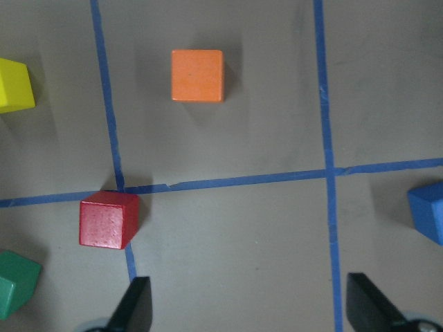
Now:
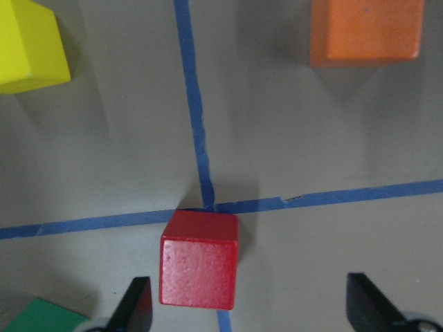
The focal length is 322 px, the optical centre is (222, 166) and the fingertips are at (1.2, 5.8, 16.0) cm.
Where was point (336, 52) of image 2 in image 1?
[176, 97]
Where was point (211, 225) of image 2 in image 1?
[114, 197]
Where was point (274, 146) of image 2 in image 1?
[161, 151]
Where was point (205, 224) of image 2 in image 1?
[111, 197]
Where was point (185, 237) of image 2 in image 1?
[94, 202]
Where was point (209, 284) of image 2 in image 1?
[109, 232]
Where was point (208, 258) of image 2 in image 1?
[109, 216]
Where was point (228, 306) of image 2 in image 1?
[121, 245]
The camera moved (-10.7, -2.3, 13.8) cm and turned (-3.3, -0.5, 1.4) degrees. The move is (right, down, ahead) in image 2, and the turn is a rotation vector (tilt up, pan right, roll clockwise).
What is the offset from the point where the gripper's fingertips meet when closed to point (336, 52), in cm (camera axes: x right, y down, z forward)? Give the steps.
Match in image 1: (176, 97)
Lens distortion: small
With the camera's turn undone = (176, 97) rotated by (3.3, 0.5, -1.4) degrees = (176, 79)
Shift in x = 176 − 336 = -160 px
Pixels from centre = 176 − 222 = -46 px
Depth = (focal length × move right − pixels from centre × move ahead) / shift = (322 × (-10.7) − (-46) × 13.8) / (-160) = (-3445.4 − (-634.8)) / (-160) = -2810.6 / (-160) = 17.6 cm
Right of the camera = (x − centre x) × depth / focal length = (336 − 222) × 17.6 / 322 = 6.2 cm
Down from the camera = (y − centre y) × depth / focal length = (52 − 166) × 17.6 / 322 = -6.2 cm
From the fingertips = (right, down, depth) − fingertips = (6.2, -6.2, 17.6) − (1.2, 5.8, 16.0) = (5.0, -12.0, 1.6) cm
Between the fingers? no
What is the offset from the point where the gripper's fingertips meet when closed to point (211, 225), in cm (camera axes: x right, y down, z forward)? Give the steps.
Match in image 1: (114, 197)
Lens distortion: small
With the camera's turn undone = (114, 197) rotated by (3.3, 0.5, -1.4) degrees = (118, 181)
Shift in x = 118 − 211 = -93 px
Pixels from centre = 118 − 222 = -104 px
Depth = (focal length × move right − pixels from centre × move ahead) / shift = (322 × (-10.7) − (-104) × 13.8) / (-93) = (-3445.4 − (-1435.2)) / (-93) = -2010.2 / (-93) = 21.6 cm
Right of the camera = (x − centre x) × depth / focal length = (211 − 222) × 21.6 / 322 = -0.7 cm
Down from the camera = (y − centre y) × depth / focal length = (225 − 166) × 21.6 / 322 = 4.0 cm
From the fingertips = (right, down, depth) − fingertips = (-0.7, 4.0, 21.6) − (1.2, 5.8, 16.0) = (-1.9, -1.8, 5.6) cm
Between the fingers? no
